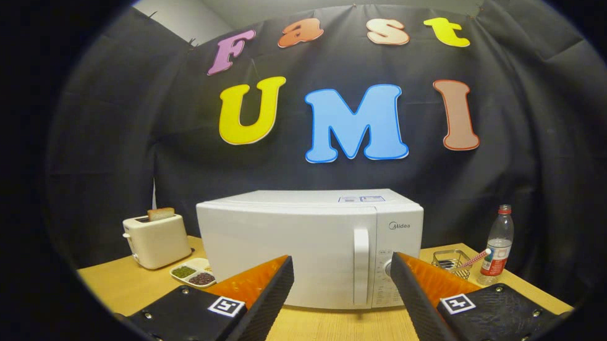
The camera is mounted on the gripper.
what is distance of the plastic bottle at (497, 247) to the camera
22.6 centimetres
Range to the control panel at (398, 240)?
25.5 centimetres
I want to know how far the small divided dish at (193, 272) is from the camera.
43.4 centimetres
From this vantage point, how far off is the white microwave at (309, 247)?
28.9 centimetres
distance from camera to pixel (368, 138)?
61.3 centimetres
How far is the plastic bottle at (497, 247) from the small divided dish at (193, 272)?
73.7 centimetres
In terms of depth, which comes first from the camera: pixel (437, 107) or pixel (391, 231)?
Pixel (391, 231)
